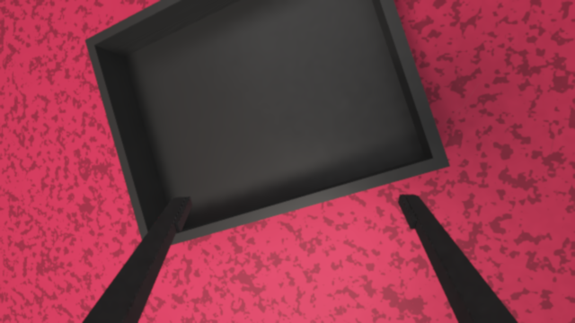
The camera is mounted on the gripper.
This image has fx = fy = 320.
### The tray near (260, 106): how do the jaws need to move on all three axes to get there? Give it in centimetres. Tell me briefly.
The fingertips need to go 2.5 centimetres left, 0.0 centimetres up and 12.0 centimetres forward.

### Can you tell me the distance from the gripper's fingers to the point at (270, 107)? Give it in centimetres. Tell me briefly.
Something like 11.9 centimetres.

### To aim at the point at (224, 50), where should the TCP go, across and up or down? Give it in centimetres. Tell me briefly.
It needs 5.6 centimetres left and 3.7 centimetres up.

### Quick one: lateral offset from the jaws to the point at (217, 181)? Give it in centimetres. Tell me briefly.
From here, 6.2 centimetres left.

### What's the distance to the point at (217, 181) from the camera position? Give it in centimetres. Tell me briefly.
I'd say 26.3 centimetres.

